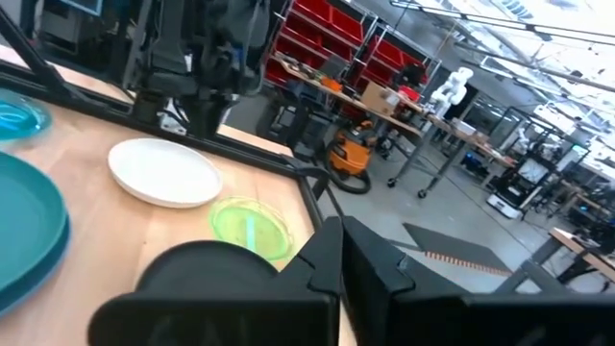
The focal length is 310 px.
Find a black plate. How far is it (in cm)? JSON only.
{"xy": [206, 265], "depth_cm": 40.2}
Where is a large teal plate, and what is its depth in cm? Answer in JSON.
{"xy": [33, 210], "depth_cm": 33.3}
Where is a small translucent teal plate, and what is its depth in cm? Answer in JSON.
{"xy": [24, 113], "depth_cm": 48.7}
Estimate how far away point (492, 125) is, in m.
5.375
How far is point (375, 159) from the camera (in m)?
4.785
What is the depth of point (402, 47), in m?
4.846
